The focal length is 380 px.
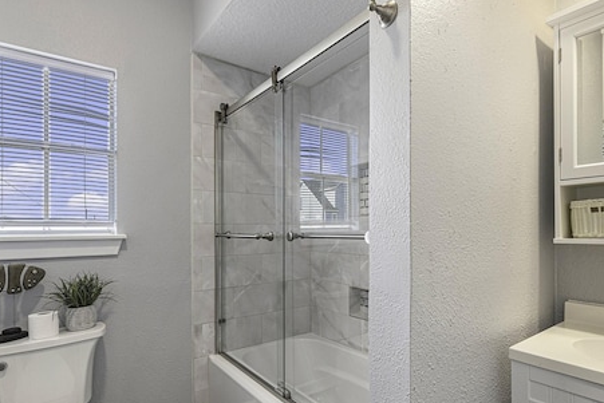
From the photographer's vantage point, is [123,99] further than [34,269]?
Yes

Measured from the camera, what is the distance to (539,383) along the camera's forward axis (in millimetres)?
1026

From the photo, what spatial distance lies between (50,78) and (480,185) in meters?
2.03

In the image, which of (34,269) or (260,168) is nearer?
(34,269)

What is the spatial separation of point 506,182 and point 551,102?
476 millimetres

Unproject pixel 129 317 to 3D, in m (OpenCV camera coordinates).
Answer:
(-0.92, 0.63, 2.07)

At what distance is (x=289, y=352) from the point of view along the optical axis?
2.00 meters

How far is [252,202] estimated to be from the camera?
2.22 meters

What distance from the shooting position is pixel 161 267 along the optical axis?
2.18 metres

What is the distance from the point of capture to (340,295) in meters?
2.24

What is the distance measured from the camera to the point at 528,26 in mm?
1316

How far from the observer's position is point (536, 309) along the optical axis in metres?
1.34

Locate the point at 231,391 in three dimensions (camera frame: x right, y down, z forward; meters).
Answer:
(-0.37, 1.02, 2.02)

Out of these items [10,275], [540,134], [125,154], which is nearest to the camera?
[540,134]

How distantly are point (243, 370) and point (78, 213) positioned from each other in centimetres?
119

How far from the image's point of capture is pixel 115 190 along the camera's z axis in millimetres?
2067

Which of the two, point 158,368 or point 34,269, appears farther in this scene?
point 158,368

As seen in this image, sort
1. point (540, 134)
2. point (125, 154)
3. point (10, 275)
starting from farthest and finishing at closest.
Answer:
point (125, 154) → point (10, 275) → point (540, 134)

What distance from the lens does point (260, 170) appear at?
2.20 metres

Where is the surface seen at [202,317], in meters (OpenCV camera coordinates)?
(-0.59, 0.71, 2.30)

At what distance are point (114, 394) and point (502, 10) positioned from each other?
2.45 meters

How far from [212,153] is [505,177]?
1.72 meters

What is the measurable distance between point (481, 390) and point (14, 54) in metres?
2.39
